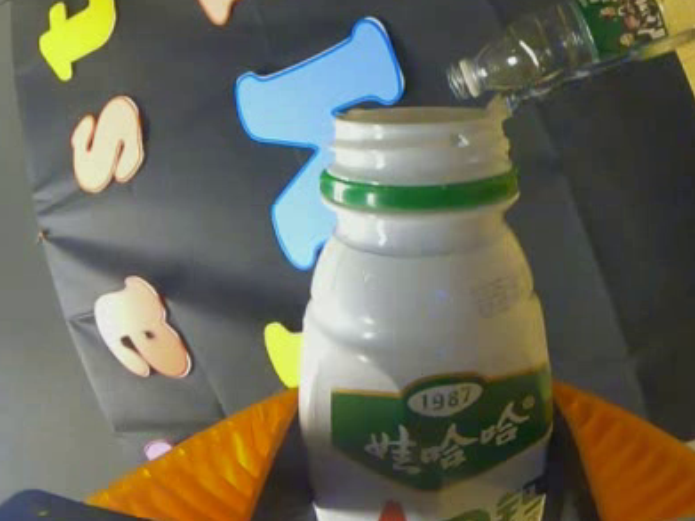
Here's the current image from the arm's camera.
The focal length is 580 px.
Operator: I'm trying to figure out if the point at [406, 402] or the point at [317, 130] is closer to the camera. Which?
Robot: point at [406, 402]
Operator: Depth to the point at [418, 150], please. Answer in centimetres. Leave out the unit.
Robot: 9.4
Operator: Check whether the point at [9, 331] lies at a greater depth than the point at [663, 473]. (yes/no)
Robot: yes
Operator: Can you measure the point at [527, 367] to the point at [663, 473]? Answer in centimetres. Leave out the unit.
Robot: 3.6
Operator: Depth order question: does the point at [192, 50] come after the point at [527, 367] going away from the camera? (yes/no)
Robot: yes
Operator: Estimate, in the real 3D scene, the distance from the point at [317, 130] to the point at [9, 331]. Answer in centimetres. Leave out the unit.
Robot: 99.9
